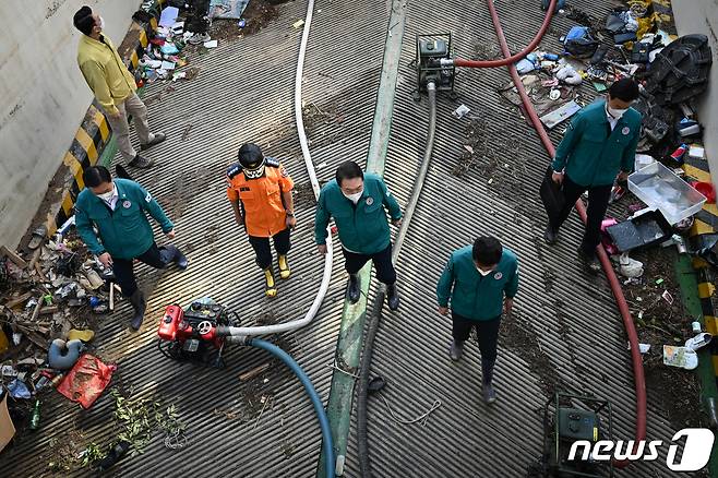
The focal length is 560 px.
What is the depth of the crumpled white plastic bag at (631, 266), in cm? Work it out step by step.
Edges: (618, 267), (643, 267)
Actual span ~ 22.5 cm
Span in pixels = 643 - 618 = 25 px
Depth = focal length * actual span / span in pixels = 560 * 22.5 / 25 = 504.0 cm
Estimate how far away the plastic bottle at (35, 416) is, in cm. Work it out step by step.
Edges: (39, 399), (33, 429)
Actual span ~ 24.9 cm
Span in pixels = sqrt((39 - 33)**2 + (429 - 399)**2) = 31 px
Depth = focal length * actual span / span in pixels = 560 * 24.9 / 31 = 449.8 cm
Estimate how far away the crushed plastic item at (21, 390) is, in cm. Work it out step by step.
Edges: (9, 391), (31, 391)
Actual span ~ 18.5 cm
Span in pixels = 31 - 9 = 22 px
Depth = focal length * actual span / span in pixels = 560 * 18.5 / 22 = 470.9 cm
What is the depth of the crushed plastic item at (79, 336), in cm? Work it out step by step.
Edges: (67, 335), (94, 336)
Actual span ~ 24.0 cm
Span in pixels = sqrt((94 - 67)**2 + (336 - 335)**2) = 27 px
Depth = focal length * actual span / span in pixels = 560 * 24.0 / 27 = 497.8 cm
